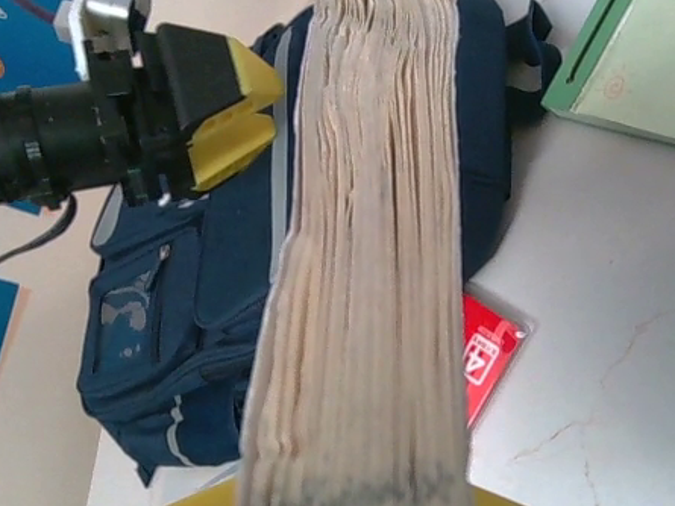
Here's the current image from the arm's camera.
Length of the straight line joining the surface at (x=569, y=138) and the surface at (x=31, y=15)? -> About 684 mm.
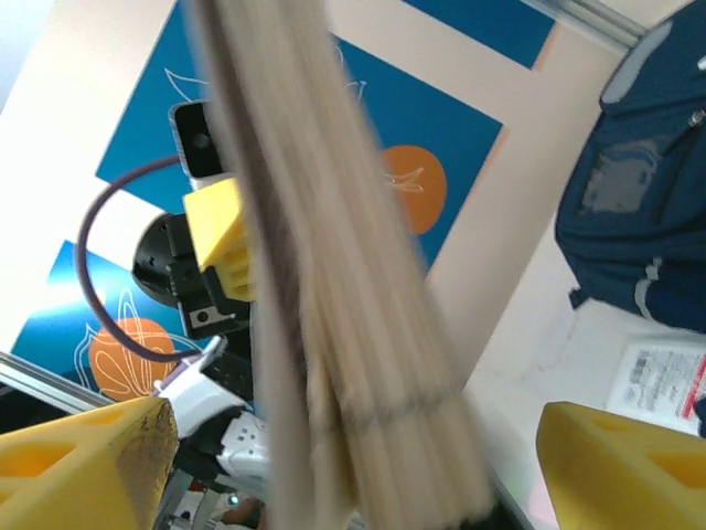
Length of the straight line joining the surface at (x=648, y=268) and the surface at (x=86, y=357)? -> About 862 mm.
